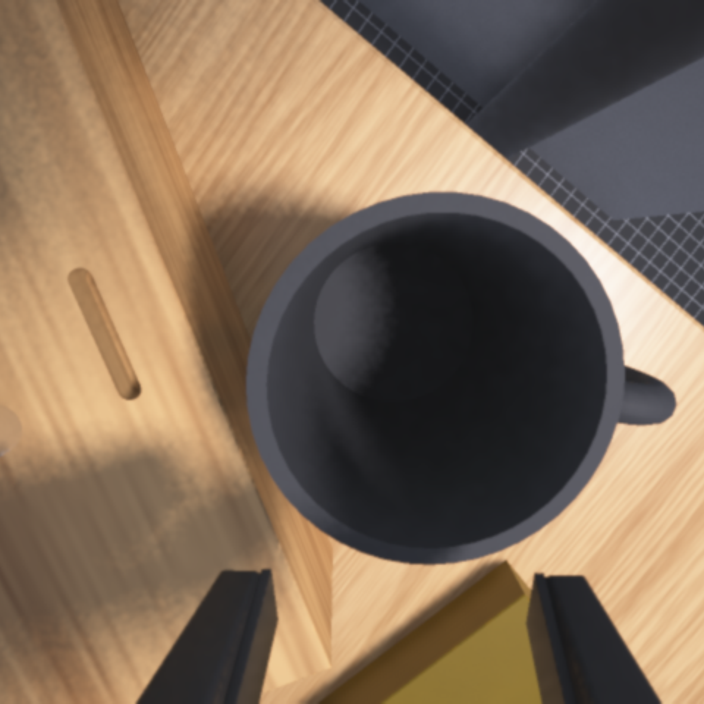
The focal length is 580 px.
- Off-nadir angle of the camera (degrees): 10
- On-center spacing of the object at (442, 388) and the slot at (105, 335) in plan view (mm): 75
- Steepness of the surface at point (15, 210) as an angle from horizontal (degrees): 0
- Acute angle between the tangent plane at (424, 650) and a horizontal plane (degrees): 90
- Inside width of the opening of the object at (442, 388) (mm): 67
